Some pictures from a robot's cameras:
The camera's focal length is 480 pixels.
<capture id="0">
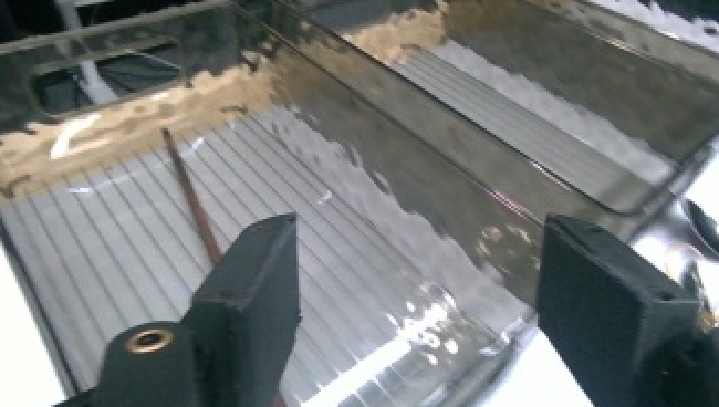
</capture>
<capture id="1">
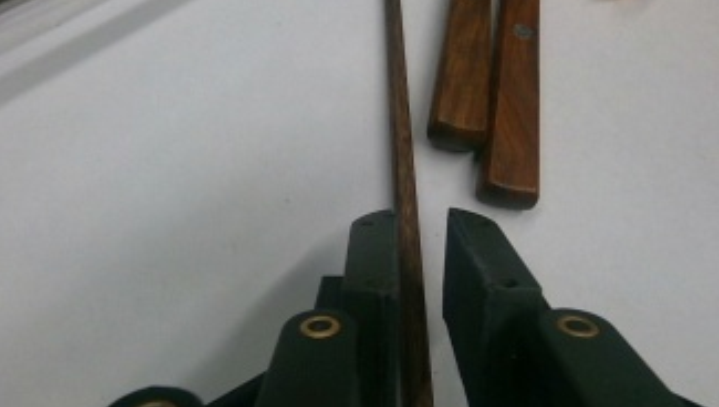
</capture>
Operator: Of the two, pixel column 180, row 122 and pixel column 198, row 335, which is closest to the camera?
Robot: pixel column 198, row 335
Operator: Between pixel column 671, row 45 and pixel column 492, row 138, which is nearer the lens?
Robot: pixel column 492, row 138
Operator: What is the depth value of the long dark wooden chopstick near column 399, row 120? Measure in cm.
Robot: 14.2 centimeters
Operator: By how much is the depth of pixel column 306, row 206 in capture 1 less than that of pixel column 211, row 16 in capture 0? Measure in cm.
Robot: 16.8 centimeters
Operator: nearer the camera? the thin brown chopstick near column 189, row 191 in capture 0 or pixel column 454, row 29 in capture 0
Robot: the thin brown chopstick near column 189, row 191 in capture 0
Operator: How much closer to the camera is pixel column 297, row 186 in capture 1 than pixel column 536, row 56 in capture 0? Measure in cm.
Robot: 21.8 centimeters
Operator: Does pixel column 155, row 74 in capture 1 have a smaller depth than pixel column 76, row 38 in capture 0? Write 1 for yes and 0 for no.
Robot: 1
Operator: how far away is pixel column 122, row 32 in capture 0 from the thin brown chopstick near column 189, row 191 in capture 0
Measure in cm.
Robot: 9.3 centimeters
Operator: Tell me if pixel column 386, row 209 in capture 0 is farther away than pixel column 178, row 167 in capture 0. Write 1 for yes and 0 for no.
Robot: 0
